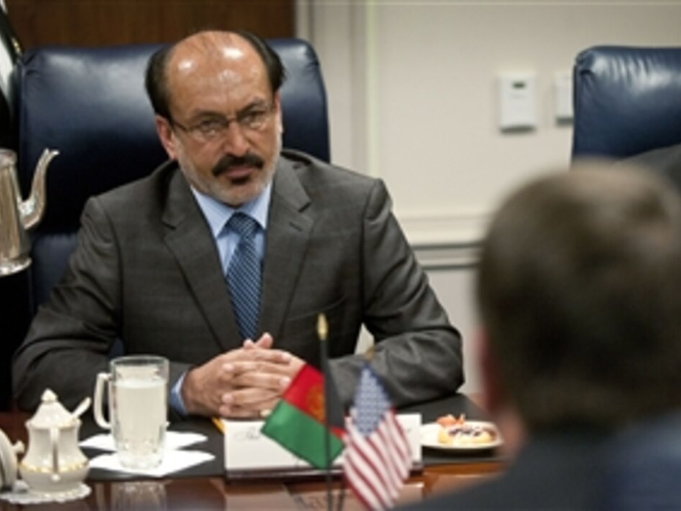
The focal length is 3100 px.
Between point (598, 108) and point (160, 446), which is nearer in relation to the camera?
point (160, 446)

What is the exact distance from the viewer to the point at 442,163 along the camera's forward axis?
26.7 feet

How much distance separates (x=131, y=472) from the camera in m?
4.42

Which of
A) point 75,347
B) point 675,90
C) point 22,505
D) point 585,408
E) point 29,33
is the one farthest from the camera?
point 29,33

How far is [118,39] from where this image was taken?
26.3ft

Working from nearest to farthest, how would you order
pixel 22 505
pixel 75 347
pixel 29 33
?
pixel 22 505 < pixel 75 347 < pixel 29 33

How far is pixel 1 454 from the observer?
425 cm

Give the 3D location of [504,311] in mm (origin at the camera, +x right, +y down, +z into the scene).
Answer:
(110, 38, 2081)

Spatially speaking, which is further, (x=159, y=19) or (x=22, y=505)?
(x=159, y=19)

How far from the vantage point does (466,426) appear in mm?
4684

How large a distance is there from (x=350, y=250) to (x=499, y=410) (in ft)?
11.9

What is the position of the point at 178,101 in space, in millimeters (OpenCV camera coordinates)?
(-297, -282, 5688)

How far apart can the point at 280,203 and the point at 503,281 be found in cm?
369

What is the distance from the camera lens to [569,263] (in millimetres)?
2040

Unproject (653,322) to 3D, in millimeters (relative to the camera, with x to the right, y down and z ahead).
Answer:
(206, 44, 2042)

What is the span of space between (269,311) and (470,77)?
8.38 feet

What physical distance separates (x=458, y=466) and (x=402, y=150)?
12.0 ft

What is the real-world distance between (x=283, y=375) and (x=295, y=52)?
55.6 inches

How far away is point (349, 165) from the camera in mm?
8022

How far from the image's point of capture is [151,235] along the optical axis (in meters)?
5.73

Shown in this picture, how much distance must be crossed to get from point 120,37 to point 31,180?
1.97 metres

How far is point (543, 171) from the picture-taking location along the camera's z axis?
7.27 ft

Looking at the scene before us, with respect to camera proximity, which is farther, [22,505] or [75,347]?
[75,347]
